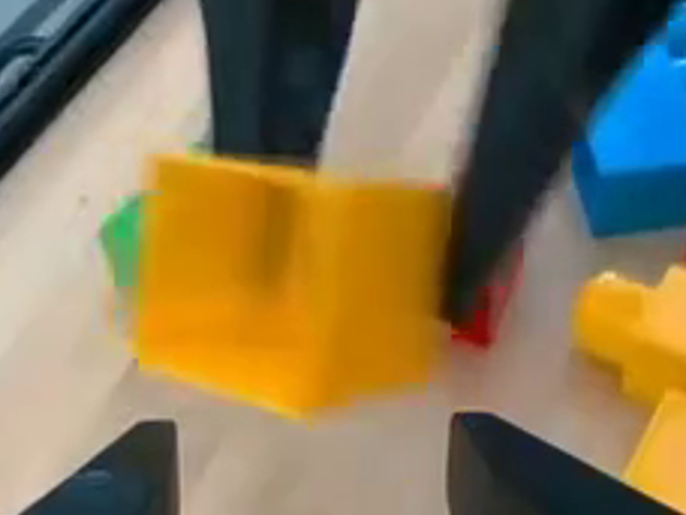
For the spot at (290, 31) and the spot at (594, 236), whose distance to the camera is larger?
A) the spot at (290, 31) B) the spot at (594, 236)
=> B
Please tell me the depth of the spot at (46, 221) as seen from the camera.
A) 1595 millimeters B) 800 millimeters C) 402 millimeters
=> C
How far is the spot at (576, 501) from me, looking through this camera?
A) 84 millimeters B) 45 millimeters C) 24 millimeters
=> A
How far off is the spot at (308, 390) from whoever took this picture?
A) 73 millimeters B) 133 millimeters C) 243 millimeters D) 444 millimeters
=> B
Need depth of the spot at (582, 230) from the camera.
A) 793 millimeters B) 77 millimeters C) 364 millimeters D) 167 millimeters
=> C
Q: distance between the spot at (582, 230) and the spot at (308, 390)?
A) 250 millimeters B) 517 millimeters C) 120 millimeters D) 1071 millimeters
=> A
What's the camera depth reading for the spot at (163, 380)?
A) 614 millimeters B) 190 millimeters C) 1103 millimeters D) 341 millimeters
=> D
